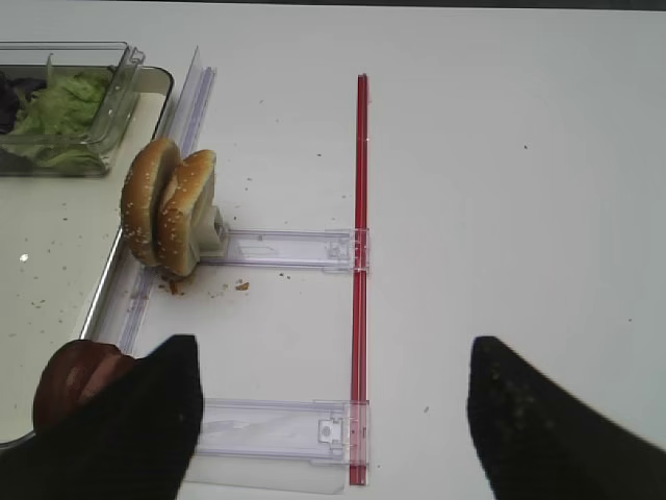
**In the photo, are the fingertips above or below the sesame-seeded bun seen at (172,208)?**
Below

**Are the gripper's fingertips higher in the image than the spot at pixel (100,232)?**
No

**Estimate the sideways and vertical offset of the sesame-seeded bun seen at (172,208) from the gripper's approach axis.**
Left 10.1 centimeters; down 2.8 centimeters

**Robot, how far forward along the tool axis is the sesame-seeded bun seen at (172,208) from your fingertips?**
20.4 centimeters

